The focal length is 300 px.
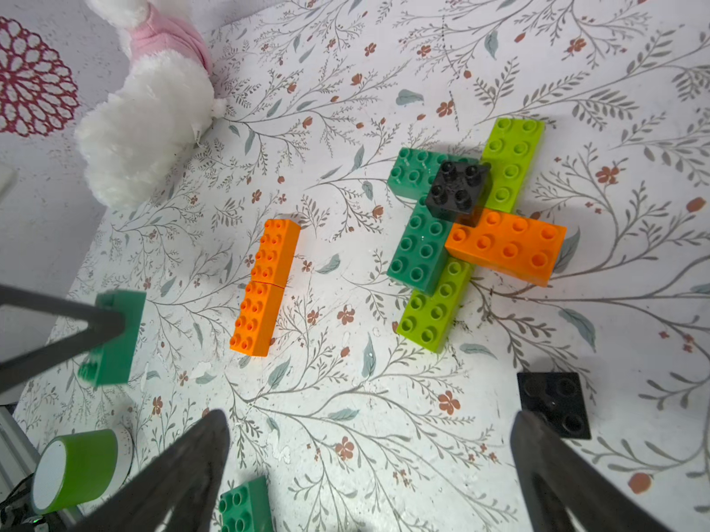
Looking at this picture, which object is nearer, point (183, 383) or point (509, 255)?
point (509, 255)

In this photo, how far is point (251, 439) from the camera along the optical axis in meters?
0.280

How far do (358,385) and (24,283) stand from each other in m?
0.674

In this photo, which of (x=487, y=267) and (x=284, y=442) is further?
(x=284, y=442)

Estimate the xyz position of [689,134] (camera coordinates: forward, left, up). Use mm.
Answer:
(179, -218, 79)

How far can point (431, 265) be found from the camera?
199 millimetres

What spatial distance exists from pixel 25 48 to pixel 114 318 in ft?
2.037

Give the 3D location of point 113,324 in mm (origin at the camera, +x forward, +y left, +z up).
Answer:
(215, 166, -37)

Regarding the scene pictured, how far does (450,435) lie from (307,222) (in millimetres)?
225

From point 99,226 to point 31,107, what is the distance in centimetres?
21.0

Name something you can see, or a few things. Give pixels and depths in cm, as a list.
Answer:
- loose black brick (552, 404): 16.2 cm

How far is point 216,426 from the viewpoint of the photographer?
0.304ft

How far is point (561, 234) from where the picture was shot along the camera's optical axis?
166 millimetres

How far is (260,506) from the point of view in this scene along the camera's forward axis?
0.246 meters

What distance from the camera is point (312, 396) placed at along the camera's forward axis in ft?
0.858

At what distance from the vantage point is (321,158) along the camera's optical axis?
34.0 centimetres

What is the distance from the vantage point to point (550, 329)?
189 millimetres

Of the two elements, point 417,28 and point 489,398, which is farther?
point 417,28
